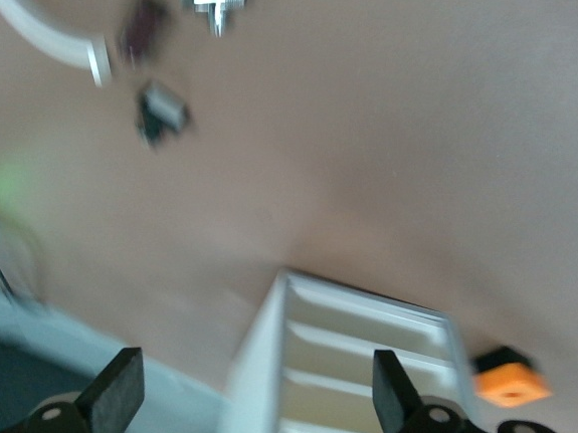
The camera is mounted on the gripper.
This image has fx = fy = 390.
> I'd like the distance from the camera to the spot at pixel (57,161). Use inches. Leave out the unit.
19.6
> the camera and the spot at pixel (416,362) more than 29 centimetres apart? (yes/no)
Yes
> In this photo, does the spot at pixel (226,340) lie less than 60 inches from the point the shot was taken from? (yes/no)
Yes
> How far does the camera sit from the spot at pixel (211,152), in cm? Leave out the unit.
46.3
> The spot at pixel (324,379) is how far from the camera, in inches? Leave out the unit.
19.0
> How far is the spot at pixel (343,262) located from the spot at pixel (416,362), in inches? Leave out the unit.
7.0
